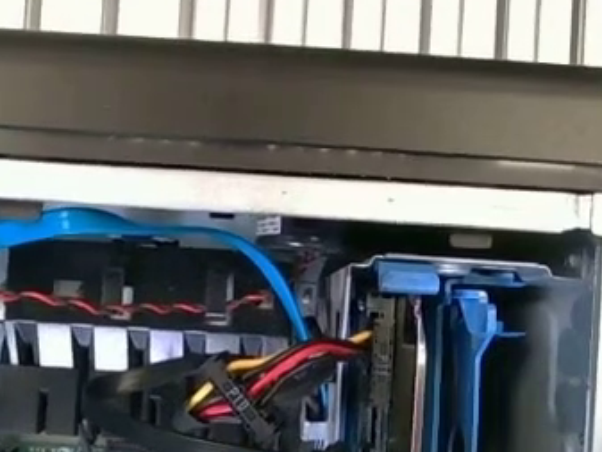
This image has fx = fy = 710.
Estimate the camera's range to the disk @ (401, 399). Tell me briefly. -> About 20.5 centimetres from the camera.
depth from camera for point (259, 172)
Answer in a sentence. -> That's 19.2 centimetres.
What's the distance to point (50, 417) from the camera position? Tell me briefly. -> 25.5 centimetres.
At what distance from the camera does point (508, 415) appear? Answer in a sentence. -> It's about 25.3 centimetres away.
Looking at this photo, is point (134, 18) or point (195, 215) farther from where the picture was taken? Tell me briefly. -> Point (134, 18), I'd say.
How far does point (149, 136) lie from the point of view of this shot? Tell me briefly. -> Estimated at 18.9 centimetres.
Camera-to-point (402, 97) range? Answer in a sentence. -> I'd say 19.3 centimetres.
